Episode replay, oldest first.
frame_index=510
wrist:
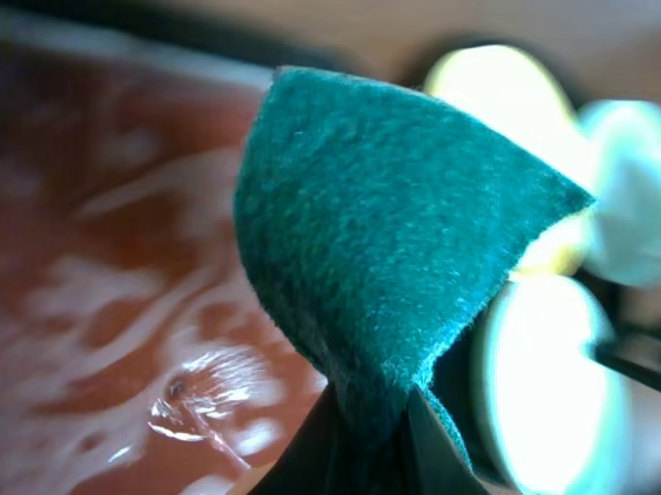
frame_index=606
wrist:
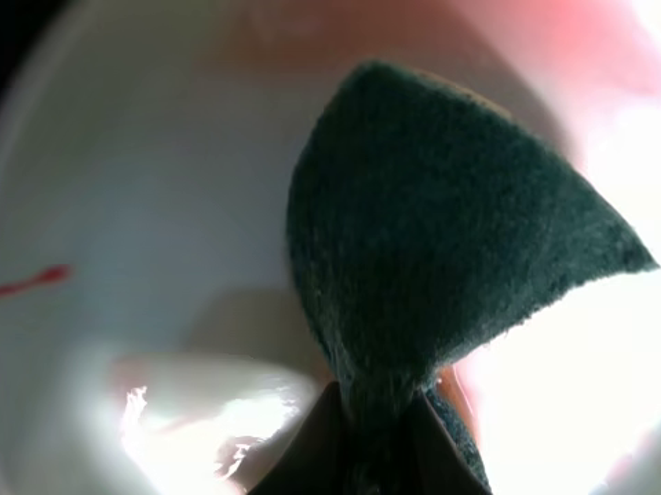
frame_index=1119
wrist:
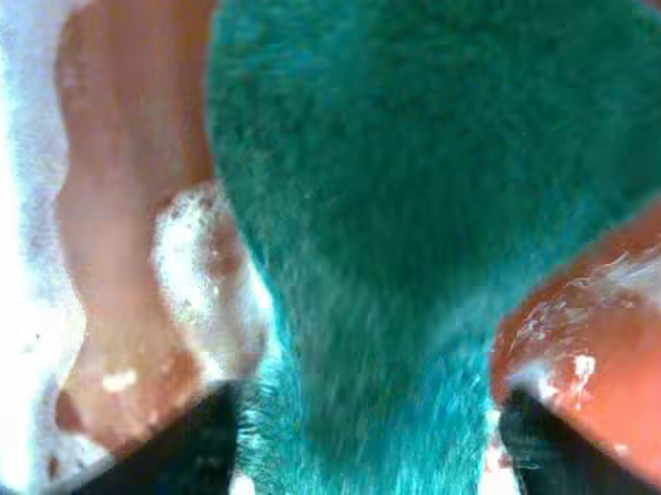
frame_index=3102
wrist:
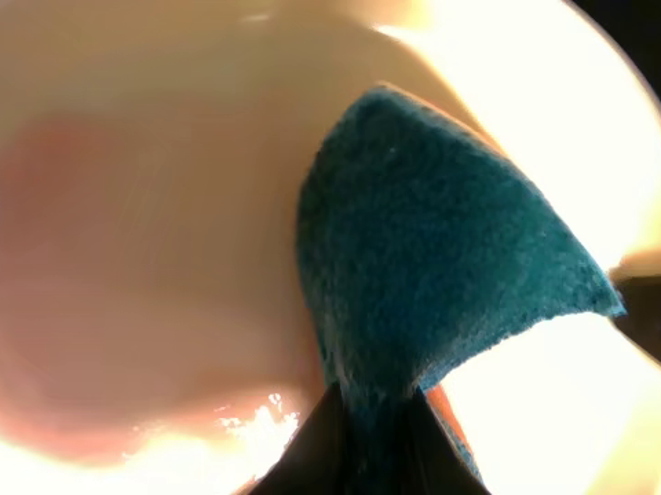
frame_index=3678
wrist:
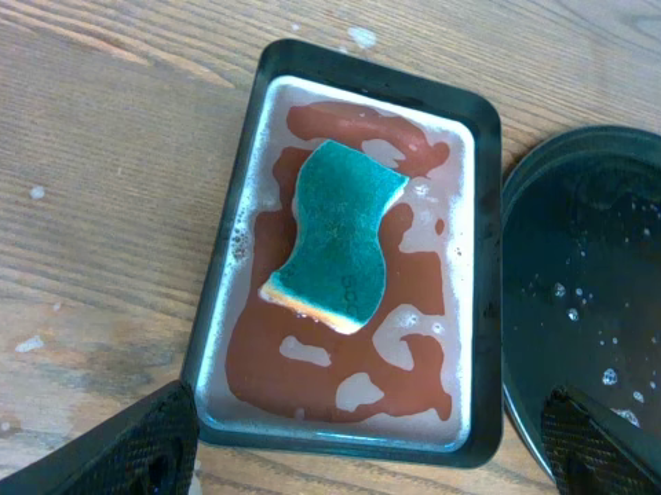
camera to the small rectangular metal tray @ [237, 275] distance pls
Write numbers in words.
Twenty-nine centimetres.
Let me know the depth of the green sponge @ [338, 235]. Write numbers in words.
Twenty-nine centimetres.
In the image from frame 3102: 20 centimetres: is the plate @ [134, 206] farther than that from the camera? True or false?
False.
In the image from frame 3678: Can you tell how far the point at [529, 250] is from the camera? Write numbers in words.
Thirty-five centimetres.
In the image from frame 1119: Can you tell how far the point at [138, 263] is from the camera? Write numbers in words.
Nine centimetres.
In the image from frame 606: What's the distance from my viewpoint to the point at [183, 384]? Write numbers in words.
Eleven centimetres.
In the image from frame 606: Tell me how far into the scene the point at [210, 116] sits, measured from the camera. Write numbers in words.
Nine centimetres.
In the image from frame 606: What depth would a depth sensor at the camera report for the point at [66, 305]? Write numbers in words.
Ten centimetres.
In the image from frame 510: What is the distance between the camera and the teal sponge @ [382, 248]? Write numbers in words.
Eight centimetres.
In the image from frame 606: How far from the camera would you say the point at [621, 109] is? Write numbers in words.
Eleven centimetres.
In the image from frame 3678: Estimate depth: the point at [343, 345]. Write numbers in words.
Twenty-nine centimetres.
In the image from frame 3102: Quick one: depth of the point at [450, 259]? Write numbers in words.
Eight centimetres.
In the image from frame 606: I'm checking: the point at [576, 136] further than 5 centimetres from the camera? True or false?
True.
